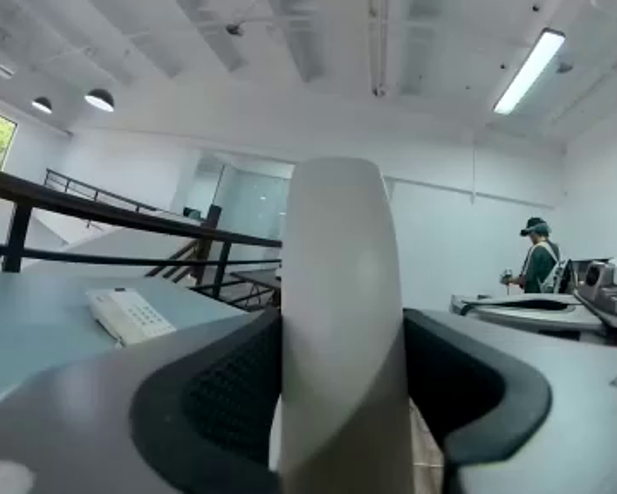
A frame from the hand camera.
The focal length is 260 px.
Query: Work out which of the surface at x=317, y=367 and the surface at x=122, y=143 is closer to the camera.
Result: The surface at x=317, y=367, it seems.
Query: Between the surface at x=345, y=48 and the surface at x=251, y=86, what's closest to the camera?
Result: Closer: the surface at x=345, y=48
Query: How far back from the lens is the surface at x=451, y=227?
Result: Estimated at 3.07 m.
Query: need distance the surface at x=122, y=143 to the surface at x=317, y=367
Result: The distance is about 6.11 m.
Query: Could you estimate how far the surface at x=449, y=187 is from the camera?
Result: Around 3.03 m.
